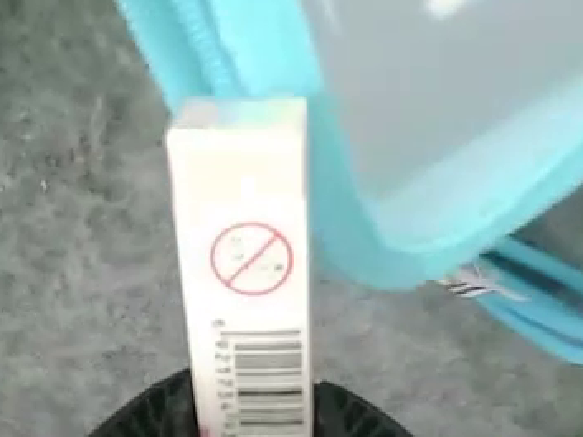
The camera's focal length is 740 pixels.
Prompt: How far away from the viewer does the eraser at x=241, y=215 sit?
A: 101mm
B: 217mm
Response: A

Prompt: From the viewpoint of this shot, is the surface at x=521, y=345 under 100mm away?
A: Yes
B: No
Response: B

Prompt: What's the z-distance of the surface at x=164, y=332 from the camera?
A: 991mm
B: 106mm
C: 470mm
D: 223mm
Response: D

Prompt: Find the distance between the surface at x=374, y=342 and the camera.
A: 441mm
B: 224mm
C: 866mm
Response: B

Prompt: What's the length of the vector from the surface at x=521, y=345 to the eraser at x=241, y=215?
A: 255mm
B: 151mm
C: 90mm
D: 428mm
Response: B

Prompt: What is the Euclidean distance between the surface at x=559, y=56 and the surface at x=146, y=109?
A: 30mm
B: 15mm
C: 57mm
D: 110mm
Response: D

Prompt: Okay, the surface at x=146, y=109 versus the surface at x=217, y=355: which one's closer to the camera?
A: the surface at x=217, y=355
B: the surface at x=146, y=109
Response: A

